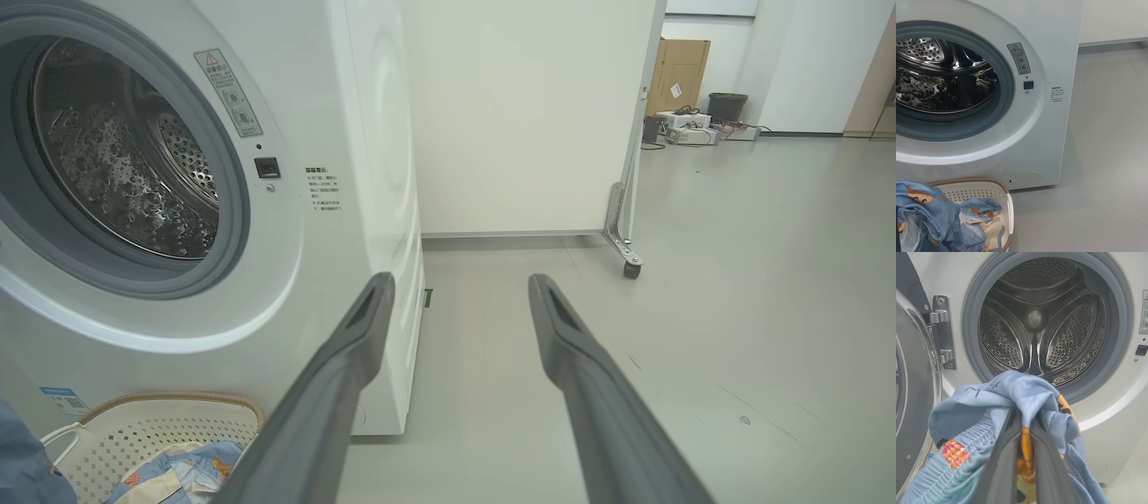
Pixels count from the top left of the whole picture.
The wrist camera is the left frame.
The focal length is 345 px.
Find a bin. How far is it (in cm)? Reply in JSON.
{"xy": [726, 106], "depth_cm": 254.8}
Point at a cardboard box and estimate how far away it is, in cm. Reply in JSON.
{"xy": [675, 69], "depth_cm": 255.9}
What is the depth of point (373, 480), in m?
0.523
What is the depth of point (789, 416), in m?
0.587
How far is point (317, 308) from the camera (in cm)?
41.8
